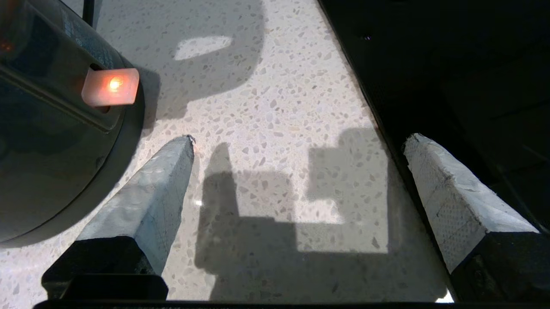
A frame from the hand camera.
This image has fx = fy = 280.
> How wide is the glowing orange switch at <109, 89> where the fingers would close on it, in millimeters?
17 millimeters or so.
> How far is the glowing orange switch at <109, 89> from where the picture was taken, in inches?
5.0 inches, roughly.
